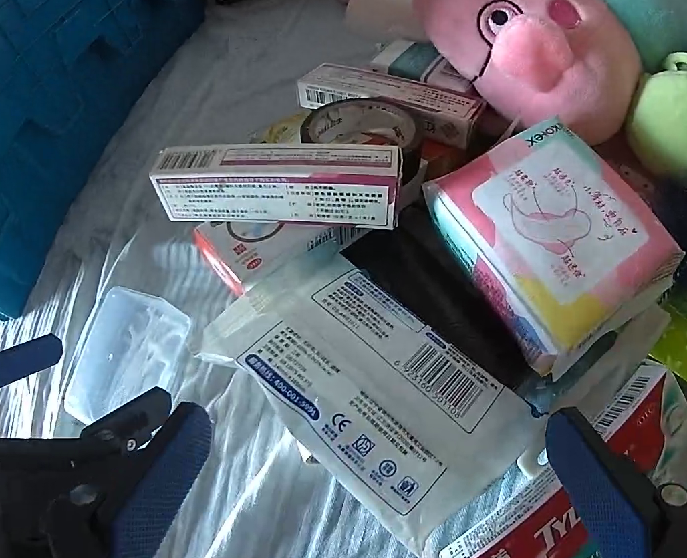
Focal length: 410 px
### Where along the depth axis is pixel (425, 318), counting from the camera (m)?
around 0.174 meters

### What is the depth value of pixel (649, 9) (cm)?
around 13.0 centimeters

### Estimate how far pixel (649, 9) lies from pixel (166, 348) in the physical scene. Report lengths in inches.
around 13.2 inches

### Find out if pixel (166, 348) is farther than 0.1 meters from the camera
yes

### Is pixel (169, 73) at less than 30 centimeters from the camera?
no

